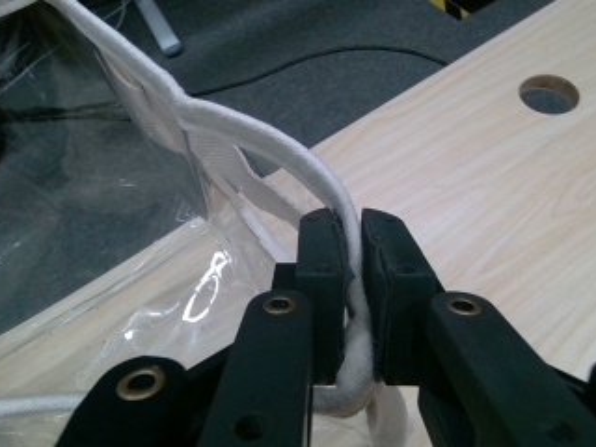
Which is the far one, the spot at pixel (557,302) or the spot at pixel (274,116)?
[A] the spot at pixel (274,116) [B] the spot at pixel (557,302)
[A]
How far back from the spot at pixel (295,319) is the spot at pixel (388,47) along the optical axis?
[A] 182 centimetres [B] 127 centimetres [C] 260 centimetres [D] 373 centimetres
[B]
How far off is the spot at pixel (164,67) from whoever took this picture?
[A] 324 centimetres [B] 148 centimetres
[B]
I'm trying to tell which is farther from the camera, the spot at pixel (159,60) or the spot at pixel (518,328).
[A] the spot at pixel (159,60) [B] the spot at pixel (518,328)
[A]
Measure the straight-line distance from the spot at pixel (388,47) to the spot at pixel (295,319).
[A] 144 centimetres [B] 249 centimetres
[A]
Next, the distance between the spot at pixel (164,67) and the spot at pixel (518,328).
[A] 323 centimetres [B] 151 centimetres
[B]
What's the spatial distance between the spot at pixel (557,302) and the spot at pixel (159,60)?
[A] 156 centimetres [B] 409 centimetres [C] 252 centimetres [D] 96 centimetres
[A]
